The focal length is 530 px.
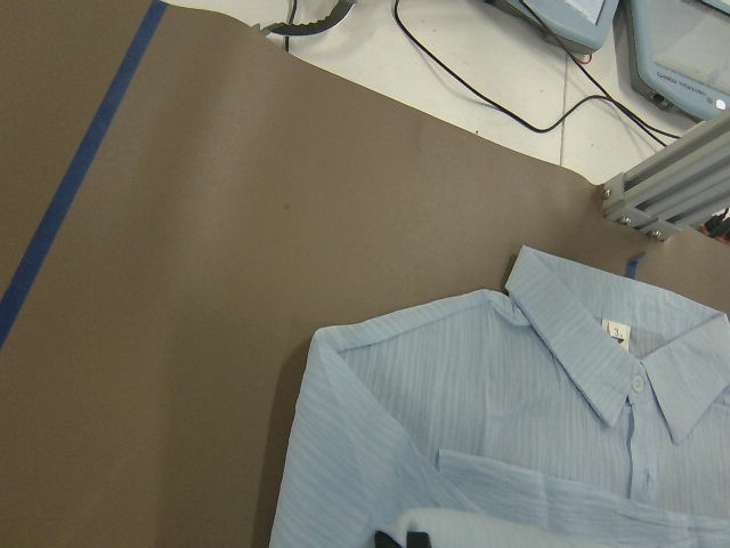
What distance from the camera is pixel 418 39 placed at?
582mm

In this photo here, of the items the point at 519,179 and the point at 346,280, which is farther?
the point at 519,179

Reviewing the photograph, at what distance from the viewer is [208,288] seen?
309 millimetres

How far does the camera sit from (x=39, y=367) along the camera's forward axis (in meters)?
0.267

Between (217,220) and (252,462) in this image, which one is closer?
(252,462)

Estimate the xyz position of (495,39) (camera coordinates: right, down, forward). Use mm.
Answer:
(153, -280, 625)

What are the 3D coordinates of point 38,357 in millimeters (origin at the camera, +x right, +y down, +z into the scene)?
(-166, 41, 268)

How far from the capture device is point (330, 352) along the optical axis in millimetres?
316

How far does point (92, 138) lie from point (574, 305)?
1.116ft

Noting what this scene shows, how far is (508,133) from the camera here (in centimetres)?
58.3

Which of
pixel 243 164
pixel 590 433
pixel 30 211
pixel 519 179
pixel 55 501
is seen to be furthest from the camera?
pixel 519 179

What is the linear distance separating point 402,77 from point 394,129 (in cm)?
19.2

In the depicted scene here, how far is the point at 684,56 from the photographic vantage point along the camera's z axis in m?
0.701

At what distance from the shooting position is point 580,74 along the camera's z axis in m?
0.658

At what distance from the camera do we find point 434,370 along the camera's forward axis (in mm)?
340

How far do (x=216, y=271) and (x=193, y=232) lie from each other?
0.027 m

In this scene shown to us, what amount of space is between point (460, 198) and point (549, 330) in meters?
0.115

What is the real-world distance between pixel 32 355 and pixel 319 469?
159 millimetres

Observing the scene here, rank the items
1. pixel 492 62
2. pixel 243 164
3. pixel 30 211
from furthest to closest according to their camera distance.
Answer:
1. pixel 492 62
2. pixel 243 164
3. pixel 30 211

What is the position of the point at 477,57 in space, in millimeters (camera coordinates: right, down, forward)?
(128, -250, 605)

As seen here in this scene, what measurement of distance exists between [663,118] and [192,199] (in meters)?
0.633

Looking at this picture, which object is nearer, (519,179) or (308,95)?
(308,95)

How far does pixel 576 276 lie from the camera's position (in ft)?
1.333
